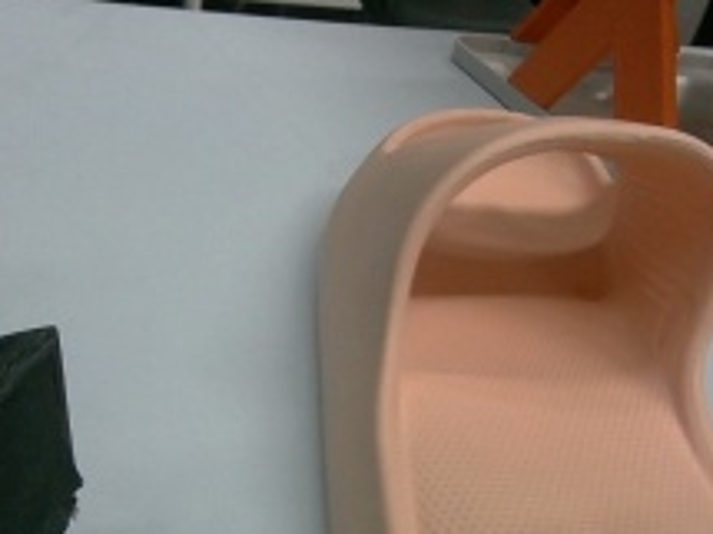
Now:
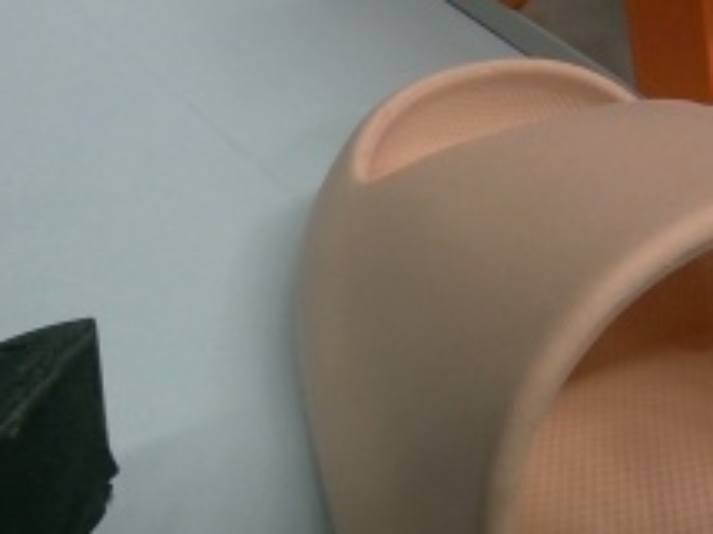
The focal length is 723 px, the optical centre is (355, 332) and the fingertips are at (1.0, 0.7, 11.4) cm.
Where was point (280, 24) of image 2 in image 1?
[369, 91]
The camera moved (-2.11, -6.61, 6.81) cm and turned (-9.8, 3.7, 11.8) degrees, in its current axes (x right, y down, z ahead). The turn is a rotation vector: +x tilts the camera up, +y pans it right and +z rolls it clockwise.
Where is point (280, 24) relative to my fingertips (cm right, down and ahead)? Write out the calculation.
Match in image 1: (369, 91)
Lens distortion: small
Corrected for the turn = (369, 91) rotated by (9.8, -3.7, -11.8) degrees = (255, -49)
Shift in y = -49 − 24 = -73 px
Pixels from centre = -49 − 332 = -381 px
Depth = (focal length × move down − pixels from centre × move ahead) / shift = (723 × (-6.61) − (-381) × 6.81) / (-73) = (-4779.03 − (-2594.61)) / (-73) = -2184.42 / (-73) = 29.9 cm
Right of the camera = (x − centre x) × depth / focal length = (280 − 355) × 29.9 / 723 = -3.1 cm
Down from the camera = (y − centre y) × depth / focal length = (24 − 332) × 29.9 / 723 = -12.7 cm
From the fingertips = (right, down, depth) − fingertips = (-3.1, -12.7, 29.9) − (1.0, 0.7, 11.4) = (-4.1, -13.4, 18.5) cm
If I closed now, would that point be between the fingertips? no
